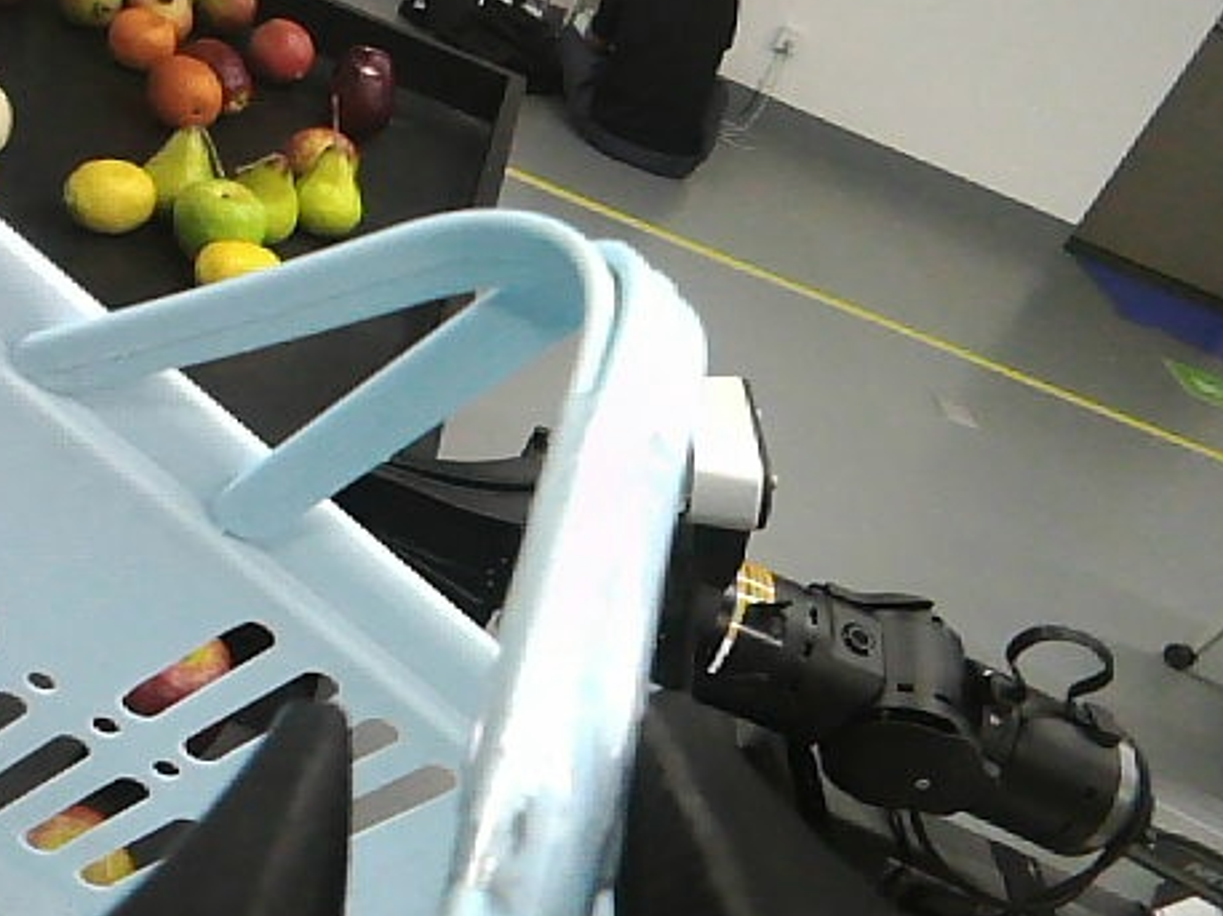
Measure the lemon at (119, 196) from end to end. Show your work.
Real size ~ 7.7 cm
Edge pixels: (65, 196), (156, 196)
Size in the image = 156 - 65 = 91 px
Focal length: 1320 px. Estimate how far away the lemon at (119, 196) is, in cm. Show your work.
Distance from the camera = focal length * real size / size in the image = 1320 * 7.7 / 91 = 111.7 cm
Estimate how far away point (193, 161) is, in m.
1.220
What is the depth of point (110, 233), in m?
1.188
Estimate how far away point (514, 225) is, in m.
0.163
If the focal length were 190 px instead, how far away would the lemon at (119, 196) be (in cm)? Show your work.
Distance from the camera = focal length * real size / size in the image = 190 * 7.7 / 91 = 16.1 cm
